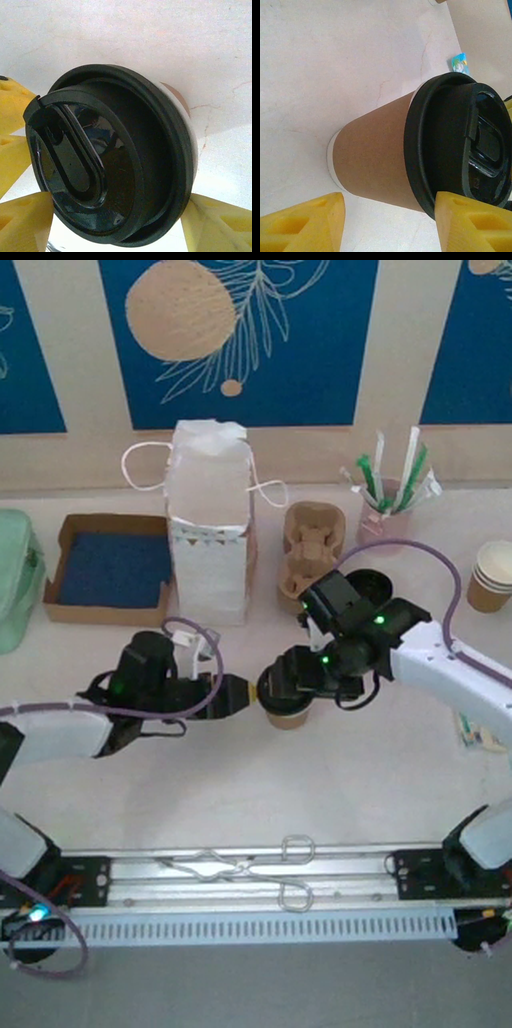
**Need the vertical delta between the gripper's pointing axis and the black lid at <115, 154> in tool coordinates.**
0.025 metres up

